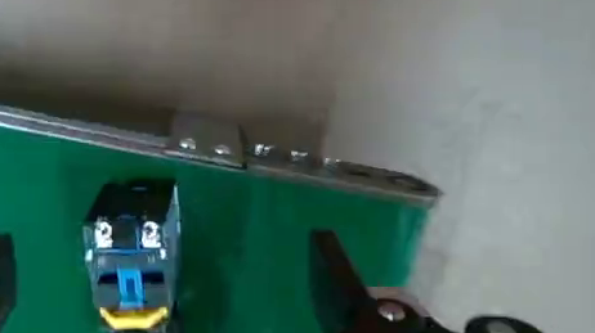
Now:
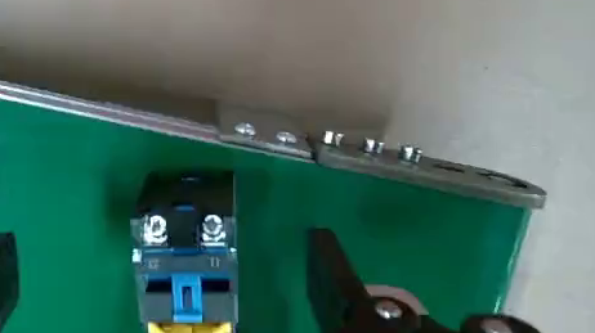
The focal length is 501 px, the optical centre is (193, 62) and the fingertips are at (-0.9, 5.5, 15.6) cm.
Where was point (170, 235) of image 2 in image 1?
[115, 238]
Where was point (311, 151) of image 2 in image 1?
[242, 162]
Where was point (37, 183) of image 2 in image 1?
[11, 191]
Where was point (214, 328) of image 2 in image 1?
[153, 312]
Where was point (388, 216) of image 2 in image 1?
[305, 216]
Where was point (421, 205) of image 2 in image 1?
[334, 206]
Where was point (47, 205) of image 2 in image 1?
[19, 209]
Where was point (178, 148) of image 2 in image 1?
[130, 160]
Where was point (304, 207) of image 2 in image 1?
[235, 208]
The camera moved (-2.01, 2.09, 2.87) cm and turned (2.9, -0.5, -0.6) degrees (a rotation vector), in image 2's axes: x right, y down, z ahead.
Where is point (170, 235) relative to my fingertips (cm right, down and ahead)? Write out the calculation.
Match in image 1: (115, 238)
Lens distortion: small
With the camera's turn undone = (115, 238) rotated by (-2.9, 0.5, 0.6) degrees = (116, 266)
Disparity in x = 116 - 170 = -54 px
Pixels from centre = 116 - 193 = -77 px
Depth = (focal length * move right - pixels from centre * move ahead) / disparity = (501 * (-2.01) - (-77) * 2.87) / (-54) = (-1007.01 - (-220.99)) / (-54) = -786.02 / (-54) = 14.6 cm
Right of the camera = (x - centre x) * depth / focal length = (170 - 193) * 14.6 / 501 = -0.7 cm
Down from the camera = (y - centre y) * depth / focal length = (235 - 62) * 14.6 / 501 = 5.0 cm
Offset = (right, down, depth) - fingertips = (-0.7, 5.0, 14.6) - (-0.9, 5.5, 15.6) = (0.2, -0.5, -1.0) cm
Would closing now pinch that exact spot? yes
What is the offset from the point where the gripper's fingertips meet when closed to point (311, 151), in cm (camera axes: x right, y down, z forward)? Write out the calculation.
Match in image 1: (242, 162)
Lens distortion: small
With the camera's turn undone = (242, 162) rotated by (-2.9, 0.5, 0.6) degrees = (246, 189)
Disparity in x = 246 - 311 = -65 px
Pixels from centre = 246 - 193 = 53 px
Depth = (focal length * move right - pixels from centre * move ahead) / disparity = (501 * (-2.01) - 53 * 2.87) / (-65) = (-1007.01 - 152.11) / (-65) = -1159.12 / (-65) = 17.8 cm
Right of the camera = (x - centre x) * depth / focal length = (311 - 193) * 17.8 / 501 = 4.2 cm
Down from the camera = (y - centre y) * depth / focal length = (151 - 62) * 17.8 / 501 = 3.2 cm
Offset = (right, down, depth) - fingertips = (4.2, 3.2, 17.8) - (-0.9, 5.5, 15.6) = (5.1, -2.3, 2.2) cm
Would closing now pinch that exact spot? no
